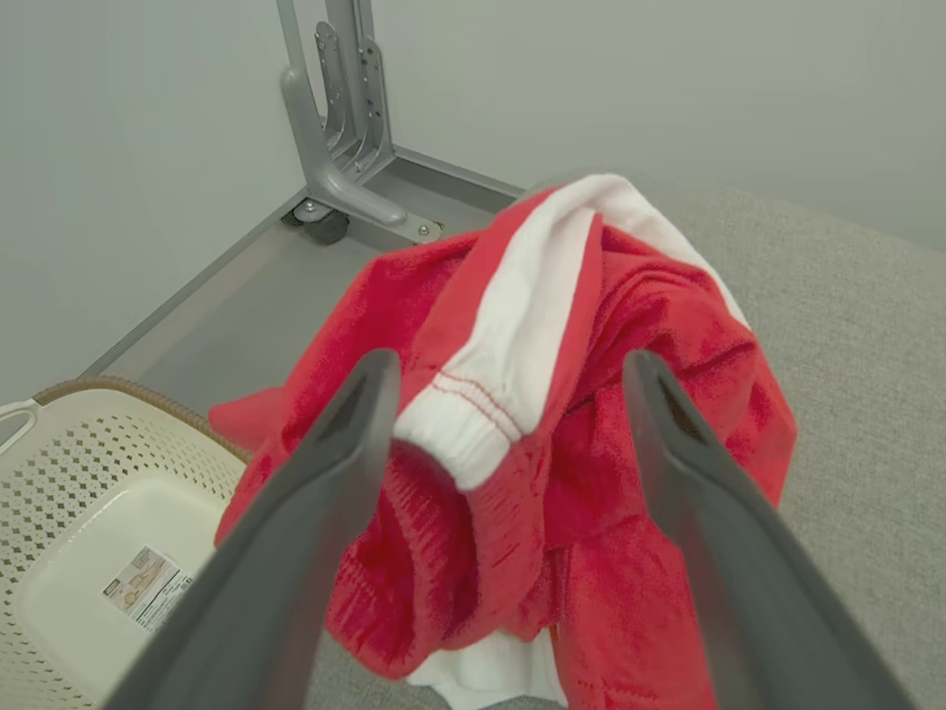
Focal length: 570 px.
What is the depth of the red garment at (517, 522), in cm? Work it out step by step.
Real size ≈ 13.4 cm
Opposite edges: (365, 664), (741, 316)
Size in pixels = √((741 − 365)² + (664 − 316)²) = 512 px
Depth = focal length × real size ÷ size in pixels = 570 × 13.4 ÷ 512 = 14.9 cm
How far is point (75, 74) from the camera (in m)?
0.462
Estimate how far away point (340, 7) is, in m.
0.739
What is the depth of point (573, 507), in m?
0.164
